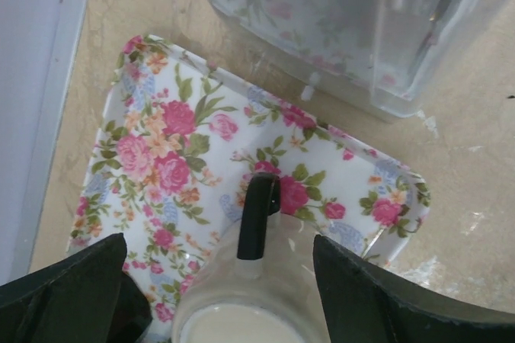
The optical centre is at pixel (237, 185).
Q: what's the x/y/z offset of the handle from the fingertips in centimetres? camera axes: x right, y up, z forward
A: (1.8, 0.9, 1.4)
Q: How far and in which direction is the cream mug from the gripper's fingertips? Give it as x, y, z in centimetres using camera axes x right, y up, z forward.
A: (1.4, -4.0, -0.1)
